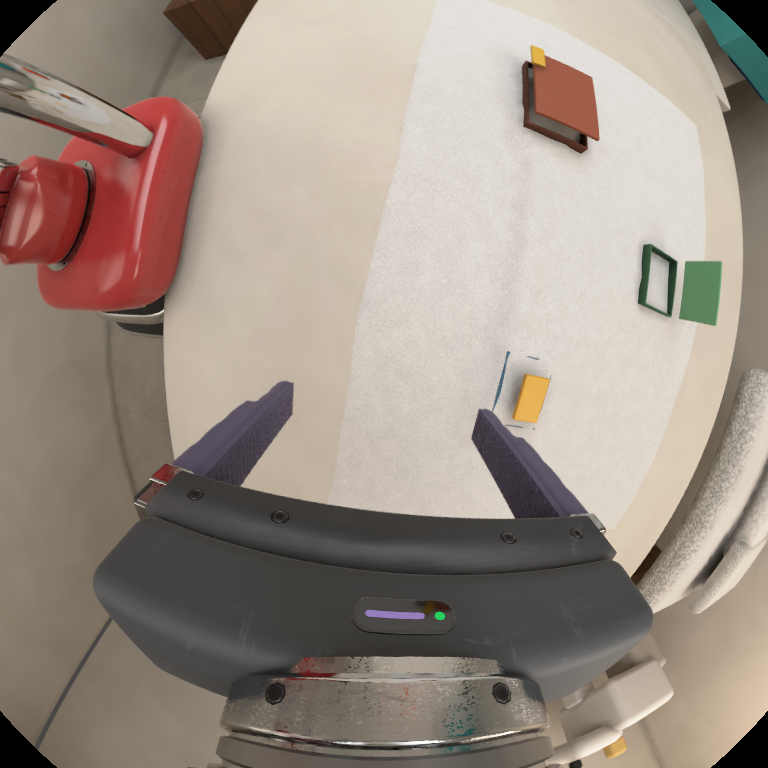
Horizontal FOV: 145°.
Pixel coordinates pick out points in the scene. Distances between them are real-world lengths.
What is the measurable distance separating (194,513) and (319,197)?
377mm

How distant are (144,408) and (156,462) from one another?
315 mm

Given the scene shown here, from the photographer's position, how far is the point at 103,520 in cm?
105.5

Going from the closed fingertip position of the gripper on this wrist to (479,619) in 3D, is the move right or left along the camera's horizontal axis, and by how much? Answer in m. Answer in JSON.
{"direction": "right", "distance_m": 0.017}

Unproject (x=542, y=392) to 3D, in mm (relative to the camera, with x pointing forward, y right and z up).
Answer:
(343, 197, -11)

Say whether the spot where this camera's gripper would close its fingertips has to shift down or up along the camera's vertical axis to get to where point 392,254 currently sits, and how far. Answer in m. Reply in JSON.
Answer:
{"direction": "up", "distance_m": 0.176}

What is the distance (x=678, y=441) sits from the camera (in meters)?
0.425

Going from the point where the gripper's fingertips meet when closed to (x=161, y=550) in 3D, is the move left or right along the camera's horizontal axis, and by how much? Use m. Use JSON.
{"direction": "left", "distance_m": 0.047}

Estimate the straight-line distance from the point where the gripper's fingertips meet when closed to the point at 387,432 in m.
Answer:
0.209

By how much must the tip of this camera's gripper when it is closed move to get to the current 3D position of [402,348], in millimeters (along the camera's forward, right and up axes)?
(171, 22, 64)

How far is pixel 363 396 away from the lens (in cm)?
39.6

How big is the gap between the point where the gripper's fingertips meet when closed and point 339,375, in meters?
0.193

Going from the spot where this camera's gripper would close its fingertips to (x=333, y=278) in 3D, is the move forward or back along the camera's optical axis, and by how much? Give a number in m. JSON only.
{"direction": "forward", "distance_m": 0.148}

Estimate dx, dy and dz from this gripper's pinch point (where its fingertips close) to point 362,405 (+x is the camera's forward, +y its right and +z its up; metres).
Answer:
(0.192, -0.029, -0.009)

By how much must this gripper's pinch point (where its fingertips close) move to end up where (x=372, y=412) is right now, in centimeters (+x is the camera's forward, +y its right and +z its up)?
(19.5, -1.6, -1.9)

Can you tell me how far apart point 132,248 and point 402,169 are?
1.145 ft

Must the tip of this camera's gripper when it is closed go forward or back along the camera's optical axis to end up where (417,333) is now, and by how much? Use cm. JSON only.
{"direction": "forward", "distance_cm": 16.6}

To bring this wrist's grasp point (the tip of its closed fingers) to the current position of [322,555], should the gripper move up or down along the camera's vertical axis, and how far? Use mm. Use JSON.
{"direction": "down", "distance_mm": 17}

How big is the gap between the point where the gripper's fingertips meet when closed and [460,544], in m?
0.144

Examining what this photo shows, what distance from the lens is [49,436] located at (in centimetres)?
73.6
